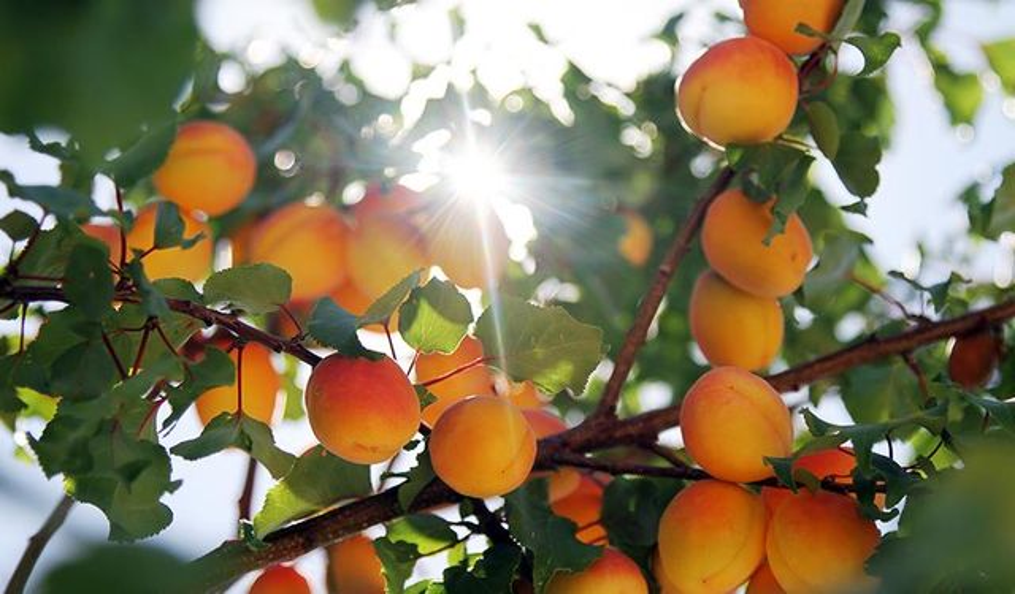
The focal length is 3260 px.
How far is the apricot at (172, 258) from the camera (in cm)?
149.6
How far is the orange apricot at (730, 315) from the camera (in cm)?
148.4
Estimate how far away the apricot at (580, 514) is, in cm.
142.1
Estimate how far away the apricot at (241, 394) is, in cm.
144.0
